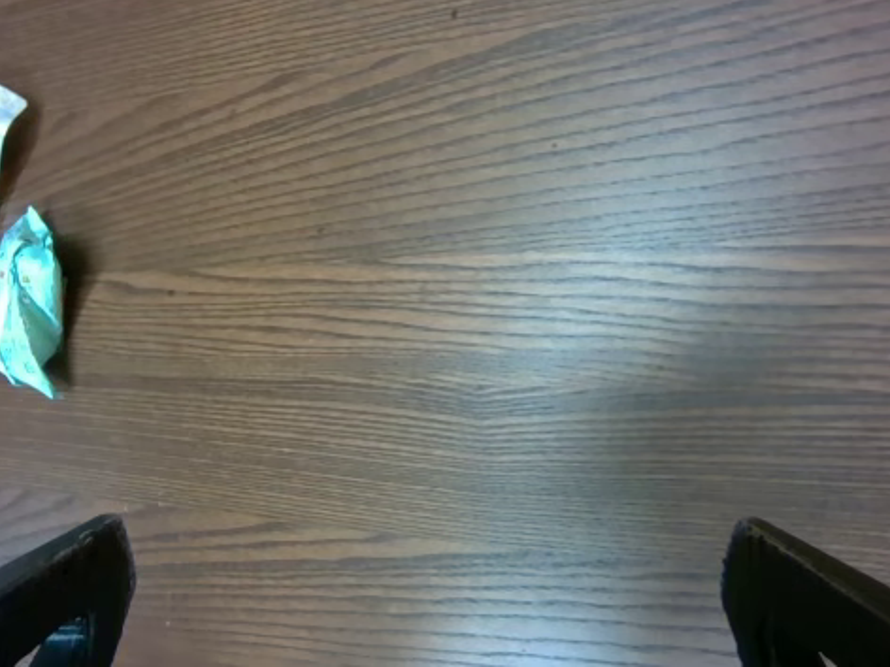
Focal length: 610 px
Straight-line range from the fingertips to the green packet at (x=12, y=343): 432 mm.
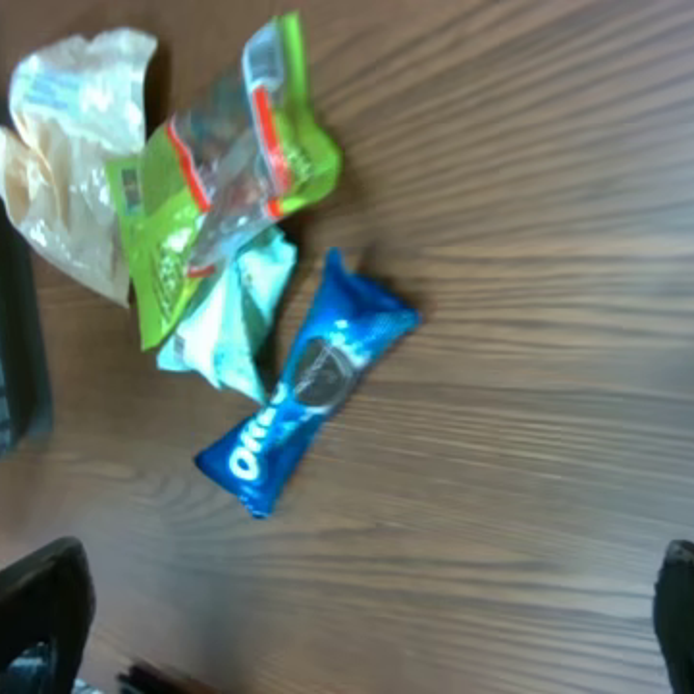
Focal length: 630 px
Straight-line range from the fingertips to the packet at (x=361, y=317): 236 mm.
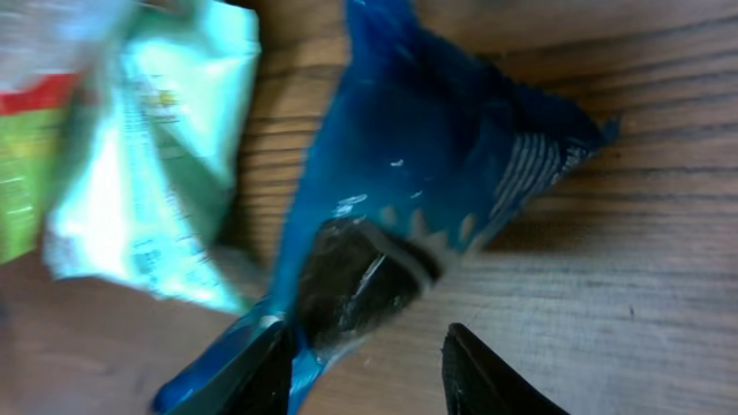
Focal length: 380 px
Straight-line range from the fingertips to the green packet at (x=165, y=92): 85 mm.
